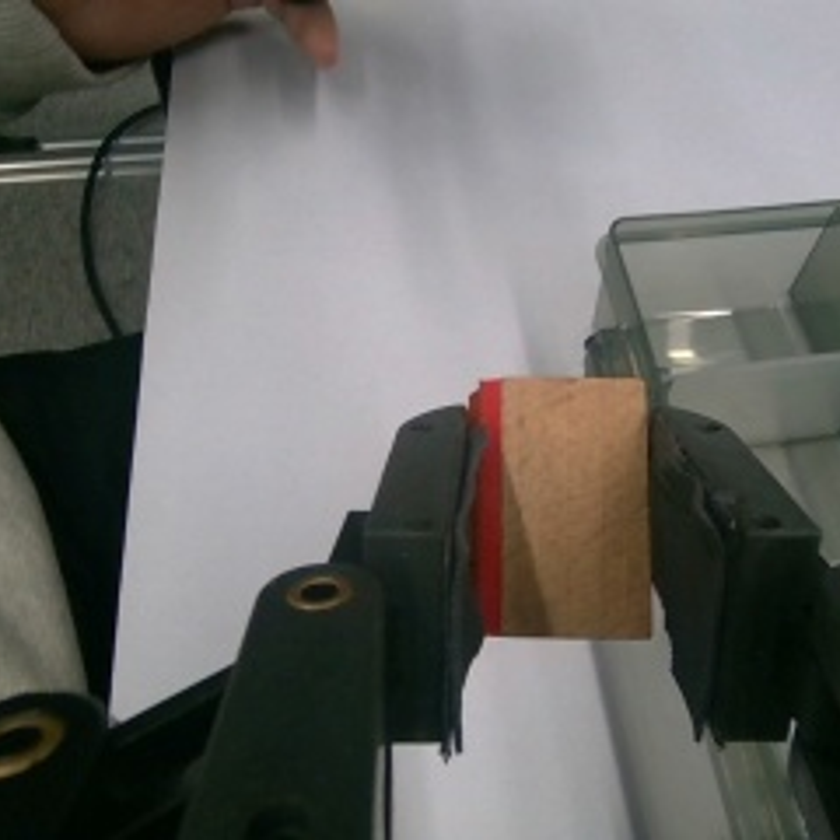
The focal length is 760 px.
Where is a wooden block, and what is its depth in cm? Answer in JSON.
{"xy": [561, 530], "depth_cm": 9.2}
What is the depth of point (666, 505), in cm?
8.8
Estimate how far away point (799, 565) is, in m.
0.07
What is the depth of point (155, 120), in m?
1.17
